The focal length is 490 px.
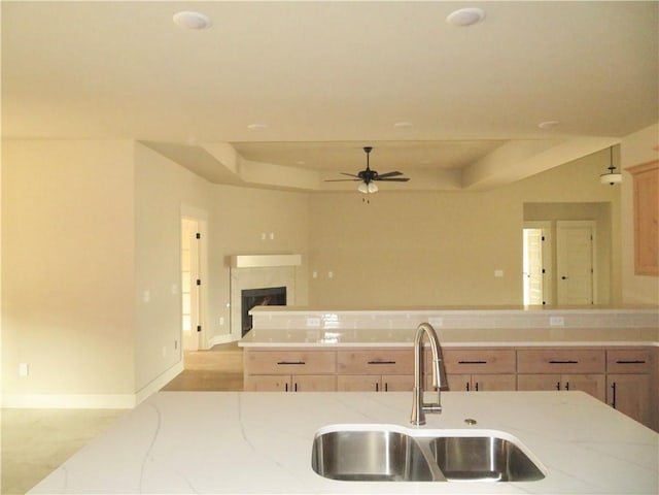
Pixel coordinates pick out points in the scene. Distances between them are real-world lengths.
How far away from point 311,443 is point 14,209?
442 cm

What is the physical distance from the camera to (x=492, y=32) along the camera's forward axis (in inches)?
91.6

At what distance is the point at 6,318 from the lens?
4.69m

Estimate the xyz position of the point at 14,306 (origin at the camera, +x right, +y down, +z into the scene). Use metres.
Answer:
(-3.00, 0.57, 4.68)

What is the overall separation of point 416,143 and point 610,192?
457 cm

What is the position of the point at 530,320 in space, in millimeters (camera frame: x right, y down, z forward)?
(1602, 578, 3902)

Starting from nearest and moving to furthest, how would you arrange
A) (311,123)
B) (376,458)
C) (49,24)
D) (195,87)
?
(376,458) → (49,24) → (195,87) → (311,123)

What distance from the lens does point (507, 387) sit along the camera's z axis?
3.35 metres

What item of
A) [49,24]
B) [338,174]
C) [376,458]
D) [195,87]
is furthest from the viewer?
[338,174]

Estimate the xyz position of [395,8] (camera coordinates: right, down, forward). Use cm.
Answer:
(29, -102, 211)

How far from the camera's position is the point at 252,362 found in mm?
3365

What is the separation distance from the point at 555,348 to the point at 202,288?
5.17m

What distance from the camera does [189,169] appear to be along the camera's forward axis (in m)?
6.25

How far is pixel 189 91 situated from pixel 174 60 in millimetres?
524

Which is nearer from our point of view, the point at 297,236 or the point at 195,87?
the point at 195,87

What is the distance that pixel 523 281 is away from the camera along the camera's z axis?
971 cm

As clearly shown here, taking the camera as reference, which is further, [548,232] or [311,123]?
[548,232]

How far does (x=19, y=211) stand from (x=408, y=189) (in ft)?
19.8

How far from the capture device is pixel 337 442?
5.25 feet

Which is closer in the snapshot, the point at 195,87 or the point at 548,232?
the point at 195,87

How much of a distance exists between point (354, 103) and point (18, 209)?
3.41m

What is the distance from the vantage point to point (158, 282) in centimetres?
522

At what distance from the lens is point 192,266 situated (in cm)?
724
